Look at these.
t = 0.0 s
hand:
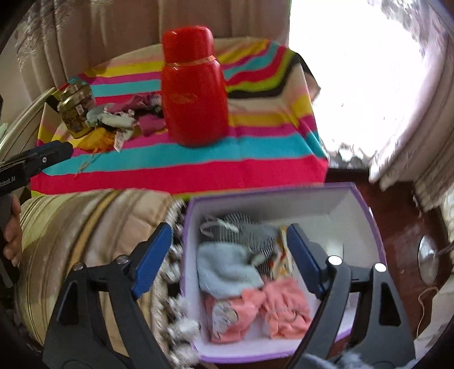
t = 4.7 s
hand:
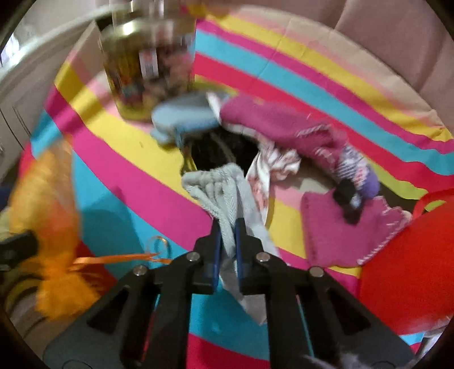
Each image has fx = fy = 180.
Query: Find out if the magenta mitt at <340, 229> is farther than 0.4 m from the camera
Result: no
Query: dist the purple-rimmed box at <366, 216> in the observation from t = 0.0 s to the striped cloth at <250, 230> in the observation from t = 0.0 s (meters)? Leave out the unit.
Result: 0.215
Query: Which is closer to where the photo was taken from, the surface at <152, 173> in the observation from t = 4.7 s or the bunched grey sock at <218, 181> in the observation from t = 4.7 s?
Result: bunched grey sock at <218, 181> in the observation from t = 4.7 s
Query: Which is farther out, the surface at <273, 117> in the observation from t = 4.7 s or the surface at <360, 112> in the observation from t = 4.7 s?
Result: surface at <360, 112> in the observation from t = 4.7 s
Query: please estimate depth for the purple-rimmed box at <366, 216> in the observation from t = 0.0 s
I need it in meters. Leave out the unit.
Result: 0.237
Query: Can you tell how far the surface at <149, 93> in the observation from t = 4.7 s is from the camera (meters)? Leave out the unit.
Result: 0.188
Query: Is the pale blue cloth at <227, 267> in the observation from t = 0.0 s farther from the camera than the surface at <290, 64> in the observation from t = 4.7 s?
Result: no
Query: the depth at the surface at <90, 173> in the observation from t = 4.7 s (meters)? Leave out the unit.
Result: 0.167
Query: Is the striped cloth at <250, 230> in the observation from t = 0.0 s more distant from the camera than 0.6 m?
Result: no
